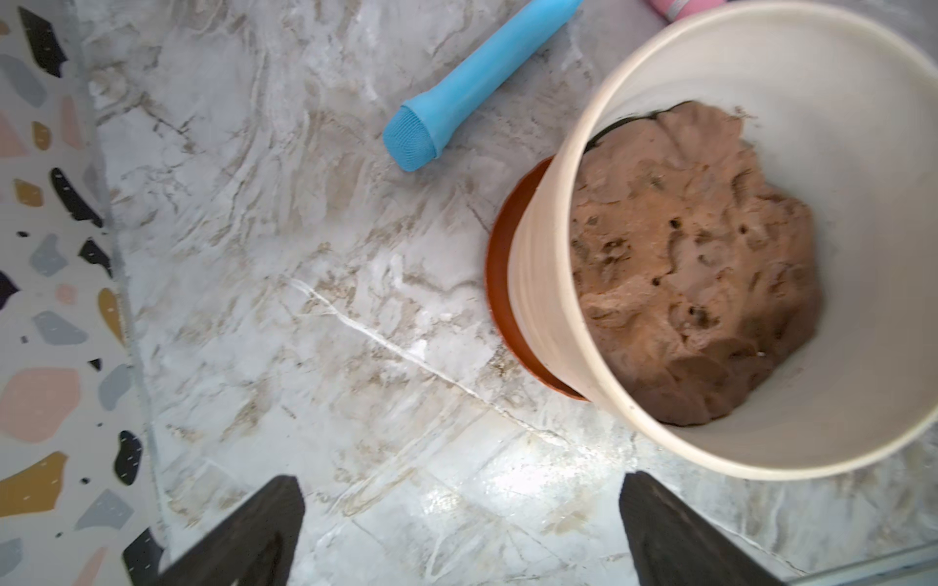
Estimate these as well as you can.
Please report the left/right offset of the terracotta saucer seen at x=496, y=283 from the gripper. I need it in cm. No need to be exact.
right: 3 cm
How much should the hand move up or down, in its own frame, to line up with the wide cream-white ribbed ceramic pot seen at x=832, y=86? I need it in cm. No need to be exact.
up: 11 cm
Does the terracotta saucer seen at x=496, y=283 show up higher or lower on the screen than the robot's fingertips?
higher
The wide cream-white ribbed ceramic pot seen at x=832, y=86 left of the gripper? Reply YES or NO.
NO
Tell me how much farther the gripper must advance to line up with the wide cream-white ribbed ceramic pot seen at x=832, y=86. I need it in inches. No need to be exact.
roughly 6 in
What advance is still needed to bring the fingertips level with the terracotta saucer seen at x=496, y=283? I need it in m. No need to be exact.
roughly 0.21 m
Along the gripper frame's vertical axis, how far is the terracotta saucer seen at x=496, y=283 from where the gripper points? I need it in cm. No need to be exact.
down: 3 cm
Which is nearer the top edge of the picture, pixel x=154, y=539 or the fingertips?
the fingertips
